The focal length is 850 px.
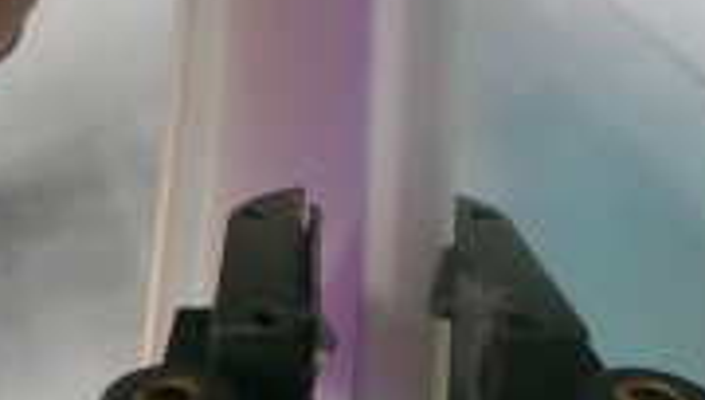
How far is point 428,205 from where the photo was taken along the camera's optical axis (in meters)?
0.082

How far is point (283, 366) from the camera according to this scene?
0.075m

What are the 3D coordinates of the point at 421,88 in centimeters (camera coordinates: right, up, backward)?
(0.7, 1.2, -9.7)

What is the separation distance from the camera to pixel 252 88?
0.488 feet

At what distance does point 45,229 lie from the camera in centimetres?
32.5

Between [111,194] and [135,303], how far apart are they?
2.07 inches

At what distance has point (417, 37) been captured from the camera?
0.094 m

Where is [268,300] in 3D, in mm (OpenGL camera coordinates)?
(-8, -10, -81)

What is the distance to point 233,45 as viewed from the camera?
15.3 centimetres

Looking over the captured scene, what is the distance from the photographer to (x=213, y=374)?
7.2 cm

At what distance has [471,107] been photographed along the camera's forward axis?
267mm

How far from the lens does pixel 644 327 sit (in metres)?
0.213

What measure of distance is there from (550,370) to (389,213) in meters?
0.020

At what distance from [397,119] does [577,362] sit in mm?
35

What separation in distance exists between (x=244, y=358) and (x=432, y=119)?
3.7 centimetres

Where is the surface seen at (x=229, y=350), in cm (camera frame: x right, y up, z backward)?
(-1.1, -1.4, -7.5)

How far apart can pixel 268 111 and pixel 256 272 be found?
0.207 ft
